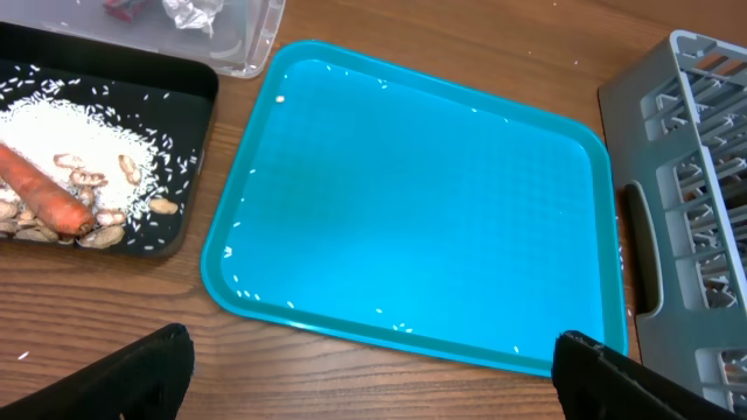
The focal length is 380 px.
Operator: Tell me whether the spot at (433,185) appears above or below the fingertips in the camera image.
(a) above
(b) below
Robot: (a) above
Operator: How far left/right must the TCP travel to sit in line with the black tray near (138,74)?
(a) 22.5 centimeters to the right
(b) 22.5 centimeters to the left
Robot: (b) 22.5 centimeters to the left
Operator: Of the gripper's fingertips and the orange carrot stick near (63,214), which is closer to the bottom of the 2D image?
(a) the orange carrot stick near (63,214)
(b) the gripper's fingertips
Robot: (b) the gripper's fingertips
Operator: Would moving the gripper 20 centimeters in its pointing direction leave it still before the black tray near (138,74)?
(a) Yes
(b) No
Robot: (a) Yes
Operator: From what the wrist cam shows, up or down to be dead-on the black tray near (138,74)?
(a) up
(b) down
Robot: (a) up
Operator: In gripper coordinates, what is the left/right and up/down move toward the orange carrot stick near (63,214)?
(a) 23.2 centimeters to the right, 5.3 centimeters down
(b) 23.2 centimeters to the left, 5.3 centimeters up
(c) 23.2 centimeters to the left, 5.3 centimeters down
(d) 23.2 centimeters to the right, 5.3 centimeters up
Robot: (c) 23.2 centimeters to the left, 5.3 centimeters down
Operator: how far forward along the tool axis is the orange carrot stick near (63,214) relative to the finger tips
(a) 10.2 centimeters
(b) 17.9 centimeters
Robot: (b) 17.9 centimeters
